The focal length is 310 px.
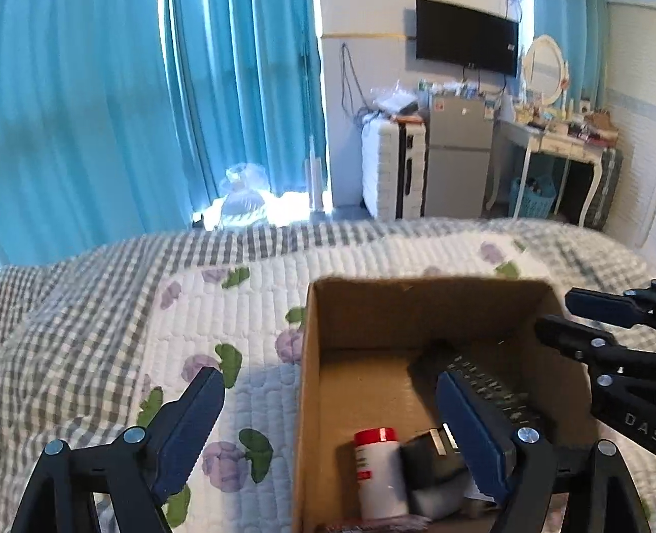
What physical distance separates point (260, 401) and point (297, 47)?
6.517 feet

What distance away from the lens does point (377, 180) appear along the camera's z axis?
161.0 cm

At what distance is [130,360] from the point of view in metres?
0.263

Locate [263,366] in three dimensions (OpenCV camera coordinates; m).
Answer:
(-0.063, 0.097, 0.289)

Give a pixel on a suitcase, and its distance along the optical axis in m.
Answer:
(392,168), 1.564 m

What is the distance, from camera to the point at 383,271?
37.8cm

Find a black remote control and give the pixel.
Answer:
(488, 389)

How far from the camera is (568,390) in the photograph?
185mm

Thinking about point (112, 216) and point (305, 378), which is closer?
point (305, 378)

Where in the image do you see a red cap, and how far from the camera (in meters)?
(375, 435), 0.214 meters

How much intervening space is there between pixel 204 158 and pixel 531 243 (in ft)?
6.547

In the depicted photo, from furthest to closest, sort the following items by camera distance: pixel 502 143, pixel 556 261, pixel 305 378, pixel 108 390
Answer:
1. pixel 502 143
2. pixel 556 261
3. pixel 108 390
4. pixel 305 378

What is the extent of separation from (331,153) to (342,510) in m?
1.971

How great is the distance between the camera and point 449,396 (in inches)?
3.71

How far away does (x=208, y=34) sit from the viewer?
1.435 m

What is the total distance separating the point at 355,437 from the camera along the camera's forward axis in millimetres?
222

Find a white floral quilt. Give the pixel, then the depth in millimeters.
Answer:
(220, 325), 320 millimeters

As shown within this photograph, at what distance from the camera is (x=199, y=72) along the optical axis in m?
1.574

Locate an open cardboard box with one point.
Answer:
(311, 396)

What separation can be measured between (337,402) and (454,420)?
0.629 feet

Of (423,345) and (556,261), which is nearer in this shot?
(423,345)

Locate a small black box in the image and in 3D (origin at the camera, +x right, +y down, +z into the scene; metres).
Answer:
(431, 457), at (0.070, 0.129, 0.175)

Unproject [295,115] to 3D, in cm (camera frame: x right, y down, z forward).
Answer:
(-20.6, -96.9, 183.5)
